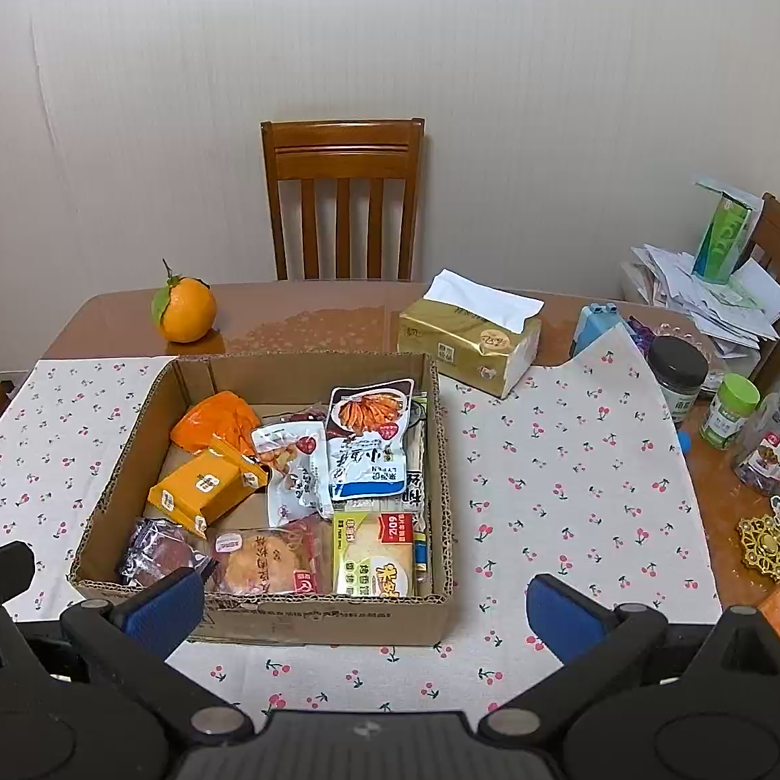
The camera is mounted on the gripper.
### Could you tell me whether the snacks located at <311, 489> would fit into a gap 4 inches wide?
Yep.

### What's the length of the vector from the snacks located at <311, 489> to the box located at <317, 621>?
12.0 centimeters or so.

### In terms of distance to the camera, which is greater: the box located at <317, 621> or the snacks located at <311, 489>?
The snacks sits farther back.

